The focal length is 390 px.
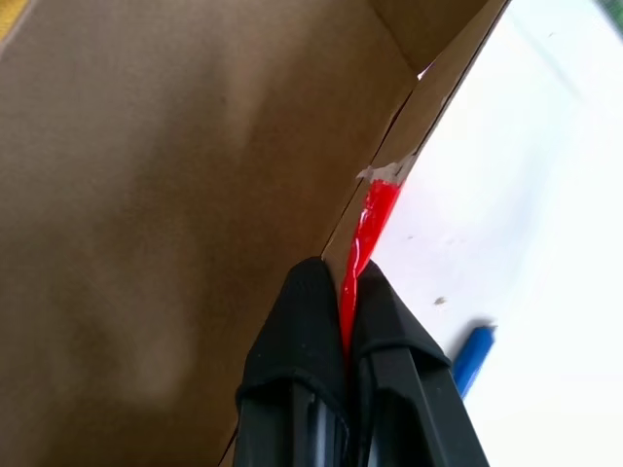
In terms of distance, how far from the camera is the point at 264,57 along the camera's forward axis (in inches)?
5.51

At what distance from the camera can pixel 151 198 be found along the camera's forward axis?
0.12 meters

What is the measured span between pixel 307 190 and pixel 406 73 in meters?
0.07

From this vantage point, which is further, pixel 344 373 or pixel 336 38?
pixel 336 38

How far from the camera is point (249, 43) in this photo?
0.450 ft

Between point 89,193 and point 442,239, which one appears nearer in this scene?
point 89,193

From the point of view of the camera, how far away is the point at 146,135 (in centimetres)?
11.9

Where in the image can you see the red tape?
(375, 219)

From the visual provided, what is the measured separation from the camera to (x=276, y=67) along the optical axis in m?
0.14

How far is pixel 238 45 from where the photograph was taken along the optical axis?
0.14 metres

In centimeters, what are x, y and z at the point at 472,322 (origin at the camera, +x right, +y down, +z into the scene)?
(8.8, 4.8, 20.1)

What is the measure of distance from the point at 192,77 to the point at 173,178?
0.114 ft

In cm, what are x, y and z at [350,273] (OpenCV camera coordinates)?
(0.8, 0.8, 7.1)

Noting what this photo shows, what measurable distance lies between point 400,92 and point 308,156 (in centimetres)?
4.9

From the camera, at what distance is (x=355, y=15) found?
0.16 m

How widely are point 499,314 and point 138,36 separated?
209 millimetres

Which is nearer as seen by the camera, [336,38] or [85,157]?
[85,157]

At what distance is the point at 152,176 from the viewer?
11.9 centimetres
